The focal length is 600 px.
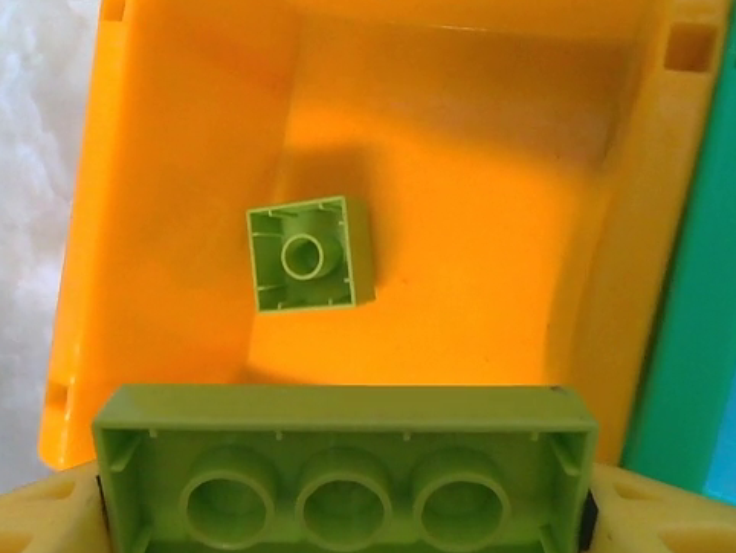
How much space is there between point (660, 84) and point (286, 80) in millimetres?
123

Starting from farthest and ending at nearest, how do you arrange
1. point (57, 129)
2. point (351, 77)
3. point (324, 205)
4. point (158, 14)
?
point (57, 129) → point (351, 77) → point (324, 205) → point (158, 14)

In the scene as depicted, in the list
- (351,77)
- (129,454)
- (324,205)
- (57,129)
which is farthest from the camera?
(57,129)

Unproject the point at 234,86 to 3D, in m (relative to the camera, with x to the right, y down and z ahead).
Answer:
(-0.037, -0.053, 0.164)

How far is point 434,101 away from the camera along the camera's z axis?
0.182 m

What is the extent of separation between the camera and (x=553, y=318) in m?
0.175

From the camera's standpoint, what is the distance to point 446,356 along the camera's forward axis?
0.185m

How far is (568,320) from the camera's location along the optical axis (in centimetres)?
17.3

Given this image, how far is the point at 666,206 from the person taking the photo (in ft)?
0.316

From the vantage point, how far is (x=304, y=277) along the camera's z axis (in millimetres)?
172

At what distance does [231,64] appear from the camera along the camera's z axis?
160 millimetres

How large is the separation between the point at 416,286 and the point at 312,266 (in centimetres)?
3.3

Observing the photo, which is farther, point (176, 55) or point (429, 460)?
point (176, 55)

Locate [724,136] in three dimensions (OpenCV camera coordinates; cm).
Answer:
(5.4, -2.1, 9.2)

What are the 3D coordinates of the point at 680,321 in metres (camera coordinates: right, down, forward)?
(0.049, 0.007, 0.095)

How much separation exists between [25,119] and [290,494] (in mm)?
219

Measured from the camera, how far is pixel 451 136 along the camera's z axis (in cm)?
18.1

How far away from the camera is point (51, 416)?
0.455 ft

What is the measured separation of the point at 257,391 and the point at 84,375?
0.073m

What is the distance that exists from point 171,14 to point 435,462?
114mm

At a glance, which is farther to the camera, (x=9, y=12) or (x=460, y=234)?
(x=9, y=12)

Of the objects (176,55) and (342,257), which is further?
(342,257)
